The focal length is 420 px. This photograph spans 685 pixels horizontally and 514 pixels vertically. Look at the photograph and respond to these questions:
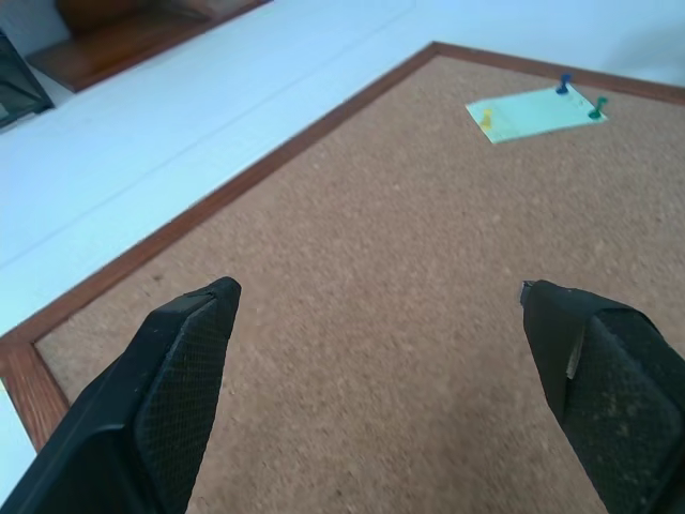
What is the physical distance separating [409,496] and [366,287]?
9.9 cm

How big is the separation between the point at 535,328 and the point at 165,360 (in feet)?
0.253

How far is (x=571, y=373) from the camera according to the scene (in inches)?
3.15

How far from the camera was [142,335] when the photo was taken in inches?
2.80

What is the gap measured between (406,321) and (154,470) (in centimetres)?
15.5

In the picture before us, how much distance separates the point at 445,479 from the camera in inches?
6.22

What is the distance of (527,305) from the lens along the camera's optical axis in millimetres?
100

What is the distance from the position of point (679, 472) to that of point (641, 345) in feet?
0.060

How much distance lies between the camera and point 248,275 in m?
0.238

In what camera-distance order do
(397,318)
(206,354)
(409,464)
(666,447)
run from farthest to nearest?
(397,318) > (409,464) > (206,354) > (666,447)

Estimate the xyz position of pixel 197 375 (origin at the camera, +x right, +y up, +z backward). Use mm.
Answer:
(-26, -21, -75)

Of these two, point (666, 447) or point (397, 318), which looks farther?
point (397, 318)

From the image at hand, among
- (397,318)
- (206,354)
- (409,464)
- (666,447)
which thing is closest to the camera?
(666,447)

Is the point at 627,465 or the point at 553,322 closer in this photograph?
the point at 627,465

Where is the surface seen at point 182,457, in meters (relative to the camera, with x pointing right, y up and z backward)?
(-0.027, -0.033, -0.070)

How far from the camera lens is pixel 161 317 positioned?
0.076m

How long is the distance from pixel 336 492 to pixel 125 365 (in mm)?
123

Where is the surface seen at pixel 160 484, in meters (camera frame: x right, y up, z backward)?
(-0.027, -0.033, -0.062)

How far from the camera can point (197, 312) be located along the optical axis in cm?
7.7

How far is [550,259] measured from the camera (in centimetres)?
21.6

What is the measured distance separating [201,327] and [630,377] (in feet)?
0.237

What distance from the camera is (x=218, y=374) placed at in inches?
3.53
